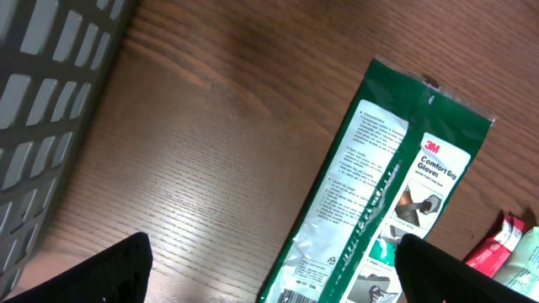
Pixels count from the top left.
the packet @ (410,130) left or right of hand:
Right.
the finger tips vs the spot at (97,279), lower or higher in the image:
Higher.
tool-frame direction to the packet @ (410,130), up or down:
Down.
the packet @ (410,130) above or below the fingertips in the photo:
Above.
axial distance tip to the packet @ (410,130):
167 mm.
